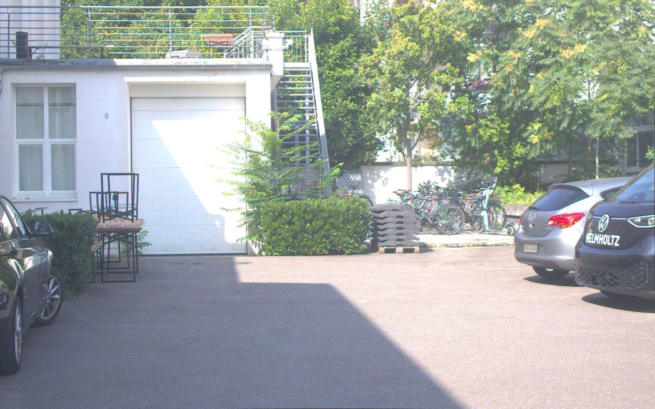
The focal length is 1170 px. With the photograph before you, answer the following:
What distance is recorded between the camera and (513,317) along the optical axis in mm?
12925

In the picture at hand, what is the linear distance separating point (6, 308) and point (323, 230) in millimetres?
14299

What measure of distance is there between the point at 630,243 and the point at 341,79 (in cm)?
2311

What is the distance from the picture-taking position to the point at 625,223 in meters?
13.2

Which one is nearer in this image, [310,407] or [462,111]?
[310,407]

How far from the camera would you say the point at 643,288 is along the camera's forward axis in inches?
504

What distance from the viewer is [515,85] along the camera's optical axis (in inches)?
1217

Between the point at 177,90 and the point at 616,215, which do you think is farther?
the point at 177,90

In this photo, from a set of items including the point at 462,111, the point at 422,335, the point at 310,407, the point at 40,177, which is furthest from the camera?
the point at 462,111

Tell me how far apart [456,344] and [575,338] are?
1.32 m

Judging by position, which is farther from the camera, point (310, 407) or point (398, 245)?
point (398, 245)

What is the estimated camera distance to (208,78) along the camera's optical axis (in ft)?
79.7

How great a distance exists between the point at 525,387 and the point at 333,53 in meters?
27.5

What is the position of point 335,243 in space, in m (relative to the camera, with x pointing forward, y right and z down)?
(22.52, 0.20, 0.82)

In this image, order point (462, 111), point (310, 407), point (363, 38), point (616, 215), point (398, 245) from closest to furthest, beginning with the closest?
1. point (310, 407)
2. point (616, 215)
3. point (398, 245)
4. point (462, 111)
5. point (363, 38)

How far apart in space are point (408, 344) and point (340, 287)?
17.8 ft

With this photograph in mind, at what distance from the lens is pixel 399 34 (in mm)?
37599

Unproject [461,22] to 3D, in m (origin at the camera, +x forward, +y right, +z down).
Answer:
(31.93, 3.73, -4.84)

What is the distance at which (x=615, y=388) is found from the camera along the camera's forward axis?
856 centimetres

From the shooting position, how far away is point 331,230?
73.7 feet

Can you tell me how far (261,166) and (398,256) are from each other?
3.46 metres

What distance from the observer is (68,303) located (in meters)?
11.9

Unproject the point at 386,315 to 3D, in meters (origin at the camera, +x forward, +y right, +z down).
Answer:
(13.08, 0.69, 1.29)
